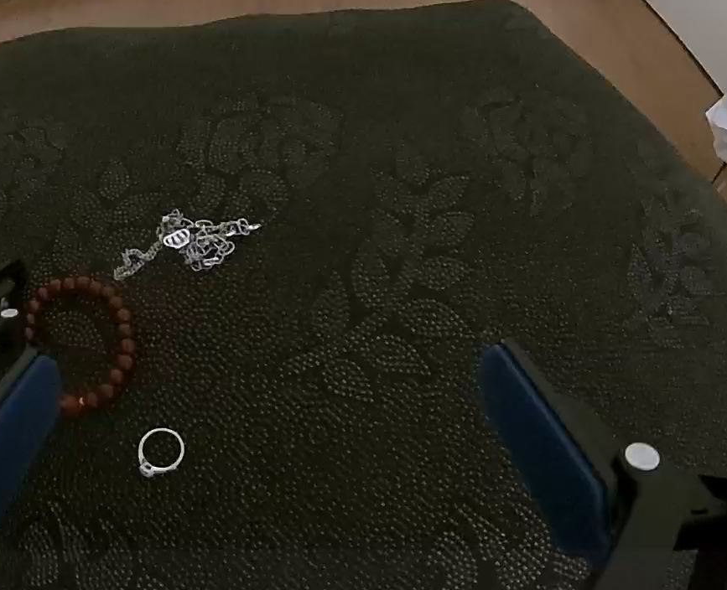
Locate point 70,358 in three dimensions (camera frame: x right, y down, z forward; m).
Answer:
(-0.130, 0.033, 0.205)

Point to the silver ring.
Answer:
(159, 450)

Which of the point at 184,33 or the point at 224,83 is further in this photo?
the point at 184,33

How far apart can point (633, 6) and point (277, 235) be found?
5.119 feet

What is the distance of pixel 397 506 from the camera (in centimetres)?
19.1

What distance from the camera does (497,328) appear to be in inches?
9.09

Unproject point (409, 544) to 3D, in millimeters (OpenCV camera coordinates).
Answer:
(21, 98, 184)

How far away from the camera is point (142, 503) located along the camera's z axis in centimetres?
18.1

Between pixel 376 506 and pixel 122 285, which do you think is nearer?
pixel 376 506

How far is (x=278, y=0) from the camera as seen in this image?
1091 millimetres

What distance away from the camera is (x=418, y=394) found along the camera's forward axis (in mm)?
214

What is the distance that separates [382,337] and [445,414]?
4.4 cm

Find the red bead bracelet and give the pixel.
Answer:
(79, 334)

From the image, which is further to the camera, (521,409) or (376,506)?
(376,506)

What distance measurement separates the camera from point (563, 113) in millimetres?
305

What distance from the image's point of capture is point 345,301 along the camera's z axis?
0.759ft

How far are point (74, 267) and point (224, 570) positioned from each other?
0.16 metres

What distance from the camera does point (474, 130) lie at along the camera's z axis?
289 millimetres

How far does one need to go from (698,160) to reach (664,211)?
2.949 feet

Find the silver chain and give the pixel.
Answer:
[189, 240]
